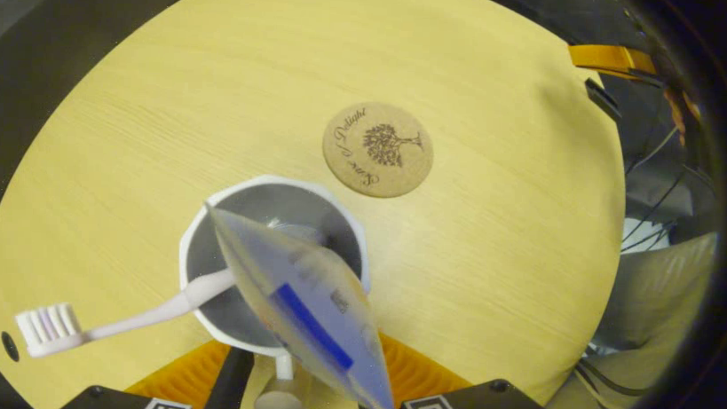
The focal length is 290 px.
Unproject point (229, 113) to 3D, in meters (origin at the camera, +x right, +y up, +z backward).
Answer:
(-0.109, 0.091, -0.208)

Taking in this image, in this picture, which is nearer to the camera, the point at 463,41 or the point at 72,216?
the point at 72,216

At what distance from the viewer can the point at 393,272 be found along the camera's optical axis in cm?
19.2

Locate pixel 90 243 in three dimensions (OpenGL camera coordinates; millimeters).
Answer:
(-237, -39, -158)

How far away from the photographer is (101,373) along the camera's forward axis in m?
0.124

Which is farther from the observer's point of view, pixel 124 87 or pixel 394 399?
pixel 124 87

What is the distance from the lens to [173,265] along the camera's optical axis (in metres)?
0.169

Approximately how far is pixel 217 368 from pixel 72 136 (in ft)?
1.094

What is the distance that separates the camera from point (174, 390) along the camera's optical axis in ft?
0.178

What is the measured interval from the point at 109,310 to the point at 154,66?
0.980ft

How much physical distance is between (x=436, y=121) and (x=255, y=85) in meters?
0.164

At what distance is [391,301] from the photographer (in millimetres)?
186

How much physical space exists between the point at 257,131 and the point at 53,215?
0.248 metres

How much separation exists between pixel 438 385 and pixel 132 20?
53.4 centimetres

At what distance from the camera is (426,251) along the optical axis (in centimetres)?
20.1

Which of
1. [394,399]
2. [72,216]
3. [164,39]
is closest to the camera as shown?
[394,399]

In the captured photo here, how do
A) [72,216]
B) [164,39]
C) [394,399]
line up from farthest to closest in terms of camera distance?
[164,39]
[72,216]
[394,399]

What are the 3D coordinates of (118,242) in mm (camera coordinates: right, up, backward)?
(-198, -36, -164)

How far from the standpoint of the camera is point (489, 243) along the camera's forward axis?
21.0cm

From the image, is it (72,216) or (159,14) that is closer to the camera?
(72,216)

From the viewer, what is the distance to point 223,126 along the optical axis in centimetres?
20.4

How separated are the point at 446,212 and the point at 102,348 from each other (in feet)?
1.067

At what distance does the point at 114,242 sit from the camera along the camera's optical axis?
6.43 inches
